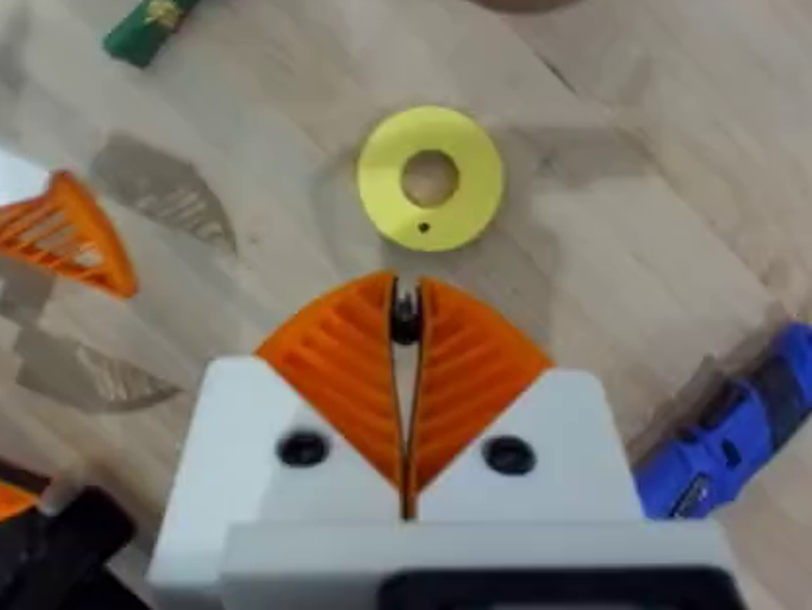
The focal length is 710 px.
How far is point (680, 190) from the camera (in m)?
0.453
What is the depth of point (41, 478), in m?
0.314
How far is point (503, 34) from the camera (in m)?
0.436
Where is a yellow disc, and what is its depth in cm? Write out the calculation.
Pixel: (425, 129)
Edge pixels: (359, 179), (503, 179)
Span in the image = 503 - 359 = 144 px
True span ~ 8.8 cm
Depth = focal length * true span / span in the image = 710 * 8.8 / 144 = 43.4 cm
